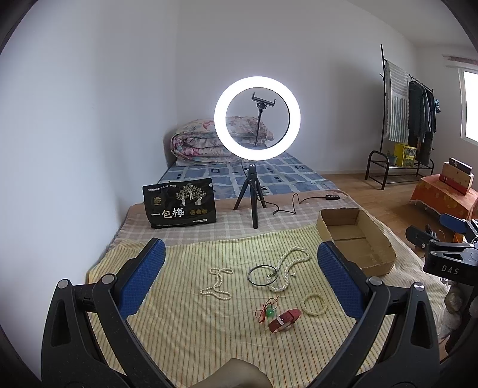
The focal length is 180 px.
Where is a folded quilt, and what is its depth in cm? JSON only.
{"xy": [197, 140], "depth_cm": 123.6}
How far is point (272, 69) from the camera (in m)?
1.52
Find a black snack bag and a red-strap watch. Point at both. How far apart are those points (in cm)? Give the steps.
Black snack bag: pixel (179, 203), depth ≈ 57.7 cm
Red-strap watch: pixel (284, 321), depth ≈ 24.3 cm
Offset in the image plane ≈ 32.1 cm
Depth offset = 57.7 − 24.3 = 33.4 cm
Total distance = √(offset in the image plane² + depth offset²) = √(32.1² + 33.4²) = 46.3 cm
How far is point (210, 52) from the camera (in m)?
1.39
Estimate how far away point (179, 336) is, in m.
0.25
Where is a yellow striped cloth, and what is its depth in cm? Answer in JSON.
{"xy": [185, 328], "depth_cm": 26.6}
